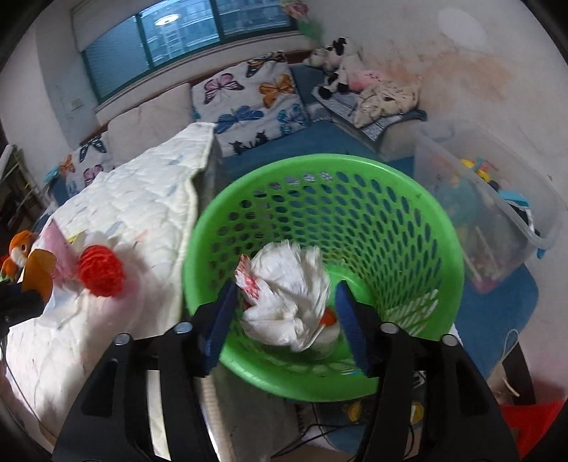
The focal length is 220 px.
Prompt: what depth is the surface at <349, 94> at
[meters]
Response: 0.893 m

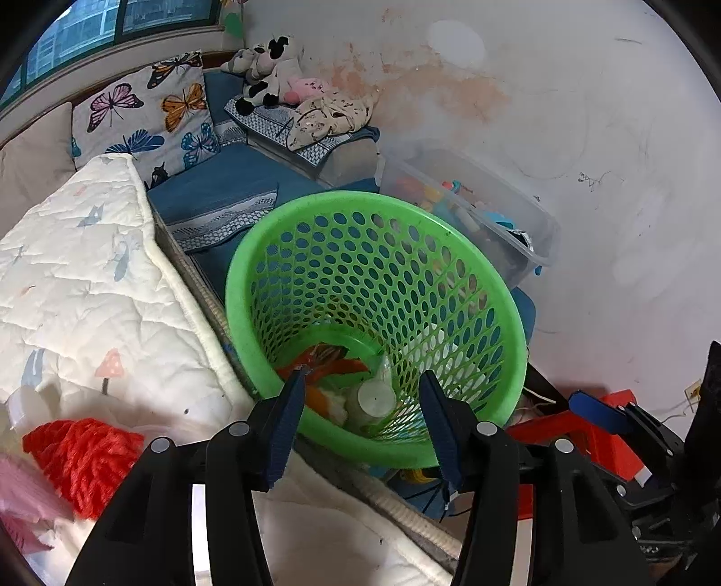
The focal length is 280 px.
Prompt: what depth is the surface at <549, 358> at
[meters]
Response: 0.836 m

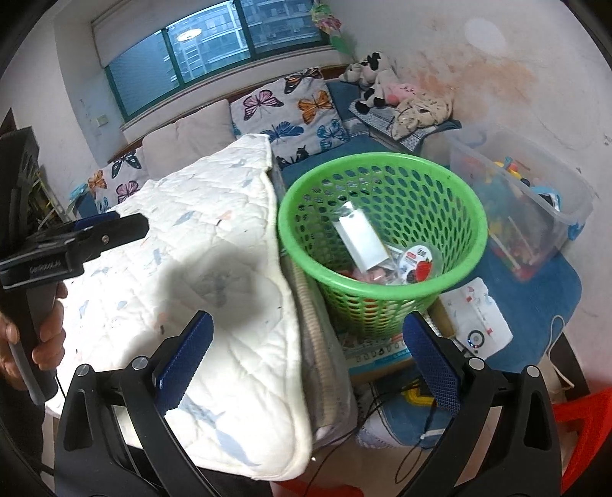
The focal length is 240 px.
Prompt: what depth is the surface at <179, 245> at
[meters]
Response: 0.320 m

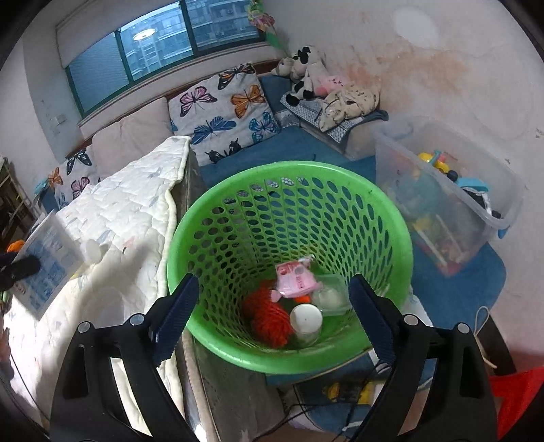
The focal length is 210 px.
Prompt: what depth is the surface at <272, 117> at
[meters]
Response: 1.144 m

